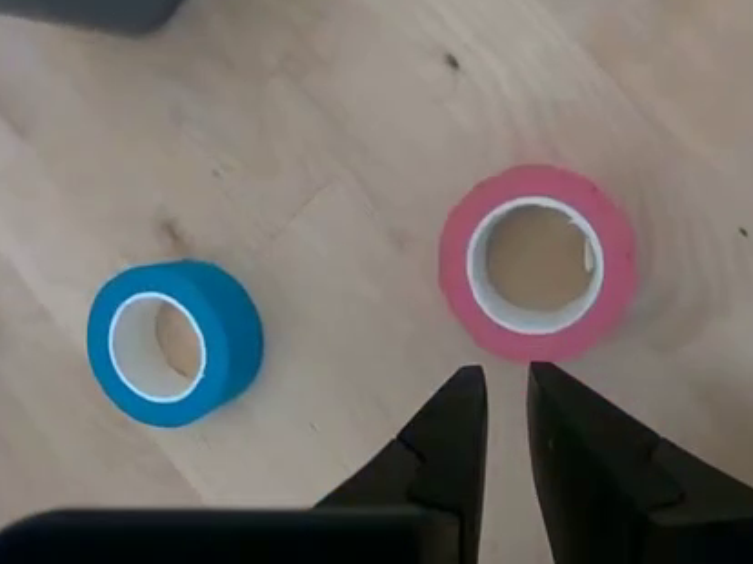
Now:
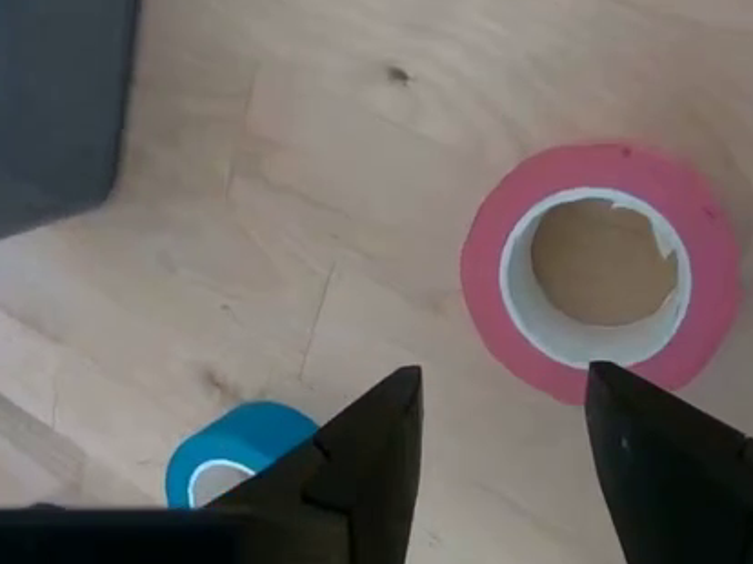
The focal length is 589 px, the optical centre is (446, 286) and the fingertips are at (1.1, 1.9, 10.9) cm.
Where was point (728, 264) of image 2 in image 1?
[623, 295]
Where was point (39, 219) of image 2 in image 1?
[81, 23]
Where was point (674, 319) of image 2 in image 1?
[570, 317]
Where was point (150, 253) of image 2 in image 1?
[162, 98]
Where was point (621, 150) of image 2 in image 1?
[591, 186]
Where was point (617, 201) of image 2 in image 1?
[574, 219]
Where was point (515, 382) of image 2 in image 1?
[449, 324]
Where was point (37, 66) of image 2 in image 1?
out of view
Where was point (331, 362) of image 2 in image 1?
[291, 256]
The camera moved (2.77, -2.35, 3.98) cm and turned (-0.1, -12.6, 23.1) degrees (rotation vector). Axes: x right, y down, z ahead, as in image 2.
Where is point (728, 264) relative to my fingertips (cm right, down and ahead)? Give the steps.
In image 1: (623, 295)
Lens distortion: small
With the camera's turn undone = (623, 295) rotated by (0.1, 12.6, -23.1) degrees = (761, 190)
Shift in y = 190 − 264 = -74 px
Pixels from centre = 190 − 286 = -96 px
Depth = (focal length × move down − pixels from centre × move ahead) ÷ shift = (589 × (-2.35) − (-96) × 3.98) ÷ (-74) = (-1384.15 − (-382.08)) ÷ (-74) = -1002.07 ÷ (-74) = 13.5 cm
Right of the camera = (x − centre x) × depth ÷ focal length = (728 − 446) × 13.5 ÷ 589 = 6.5 cm
Down from the camera = (y − centre y) × depth ÷ focal length = (264 − 286) × 13.5 ÷ 589 = -0.5 cm
Offset = (right, down, depth) − fingertips = (6.5, -0.5, 13.5) − (1.1, 1.9, 10.9) = (5.4, -2.4, 2.6) cm
Would the fingertips close on that exact spot? no
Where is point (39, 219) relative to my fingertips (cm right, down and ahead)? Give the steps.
In image 1: (81, 23)
Lens distortion: small
With the camera's turn undone = (81, 23) rotated by (0.1, 12.6, -23.1) degrees = (176, 174)
Shift in x = 176 − 39 = 137 px
Pixels from centre = 176 − 446 = -270 px
Depth = (focal length × move right − pixels from centre × move ahead) ÷ shift = (589 × 2.77 − (-270) × 3.98) ÷ 137 = (1631.53 − (-1074.6)) ÷ 137 = 2706.13 ÷ 137 = 19.8 cm
Right of the camera ≈ -13.9 cm
Down from the camera ≈ -2.3 cm
Offset = (right, down, depth) − fingertips = (-13.9, -2.3, 19.8) − (1.1, 1.9, 10.9) = (-15.0, -4.2, 8.9) cm
Would the fingertips close on that exact spot? no
